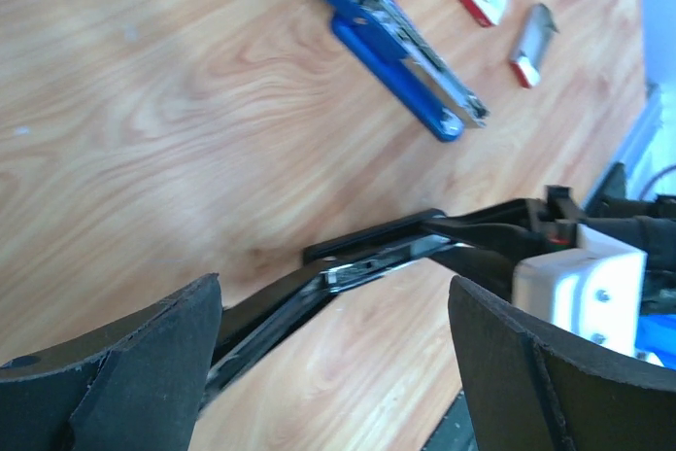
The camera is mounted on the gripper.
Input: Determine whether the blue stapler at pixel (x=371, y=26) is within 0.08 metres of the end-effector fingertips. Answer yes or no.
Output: No.
